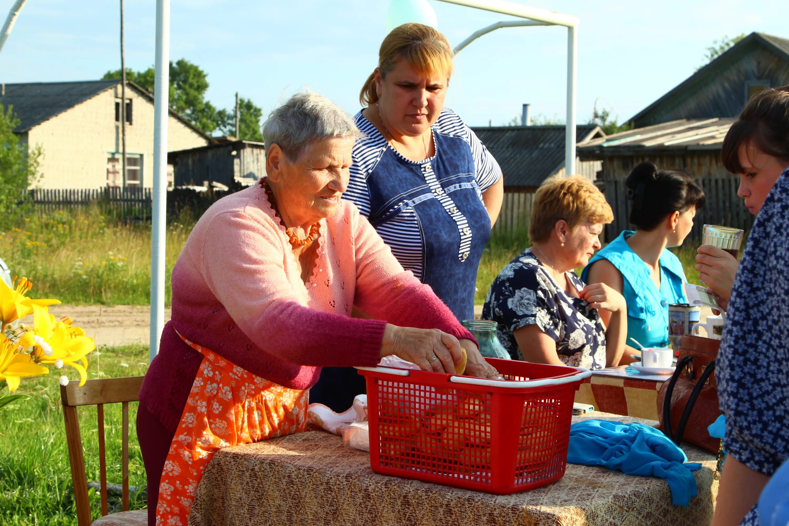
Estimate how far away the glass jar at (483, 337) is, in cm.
222.3
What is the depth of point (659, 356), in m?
3.35
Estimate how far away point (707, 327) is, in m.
3.14
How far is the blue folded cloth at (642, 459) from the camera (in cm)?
189.4
